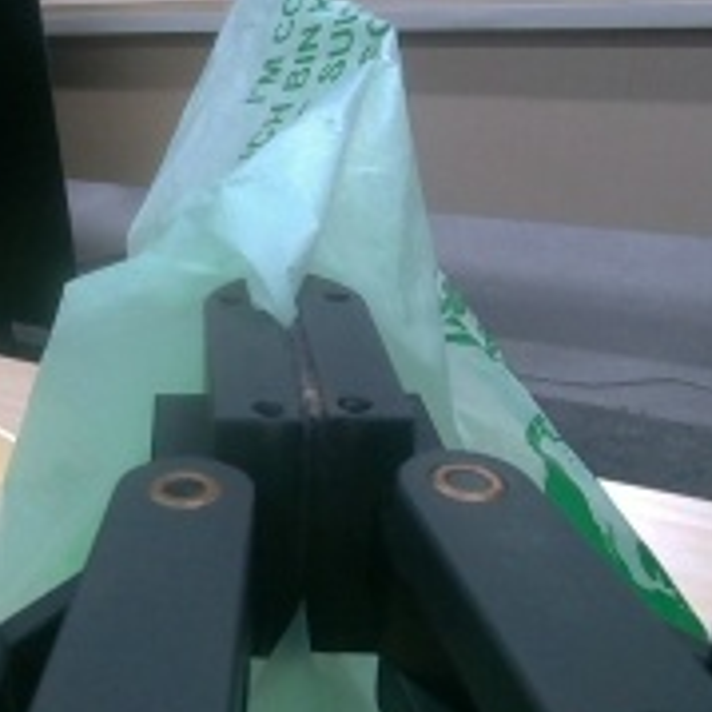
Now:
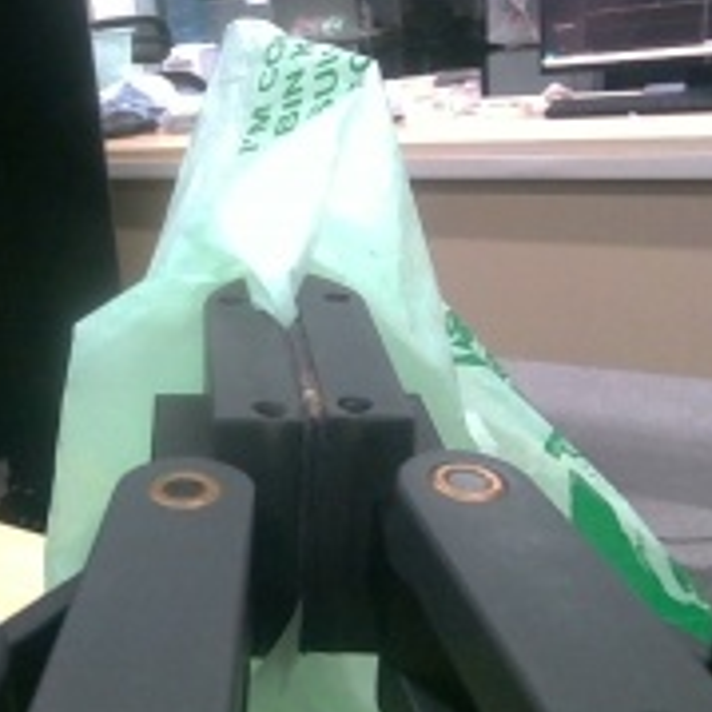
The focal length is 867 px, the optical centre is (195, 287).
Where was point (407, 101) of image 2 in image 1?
out of view
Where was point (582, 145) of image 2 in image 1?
out of view
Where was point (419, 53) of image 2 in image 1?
out of view
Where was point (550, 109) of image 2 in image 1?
out of view
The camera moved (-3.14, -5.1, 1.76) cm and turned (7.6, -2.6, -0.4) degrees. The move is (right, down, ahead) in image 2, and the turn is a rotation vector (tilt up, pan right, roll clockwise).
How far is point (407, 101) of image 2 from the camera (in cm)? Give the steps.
In image 1: out of view, so can't triangulate
Depth ≈ 173.1 cm
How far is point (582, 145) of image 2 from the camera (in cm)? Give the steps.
In image 1: out of view, so can't triangulate
Depth ≈ 140.2 cm
